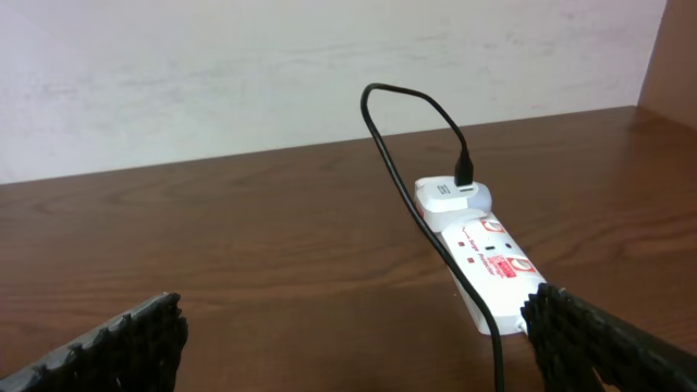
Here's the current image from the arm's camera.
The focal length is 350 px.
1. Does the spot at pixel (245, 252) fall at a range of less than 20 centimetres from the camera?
no
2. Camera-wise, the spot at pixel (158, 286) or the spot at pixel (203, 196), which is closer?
spot at pixel (158, 286)
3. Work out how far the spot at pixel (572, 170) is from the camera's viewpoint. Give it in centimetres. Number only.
45.6
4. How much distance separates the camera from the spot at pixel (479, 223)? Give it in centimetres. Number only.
34.1
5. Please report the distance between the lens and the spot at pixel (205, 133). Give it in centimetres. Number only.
59.9
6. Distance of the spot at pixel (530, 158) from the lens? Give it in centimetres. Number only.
49.3
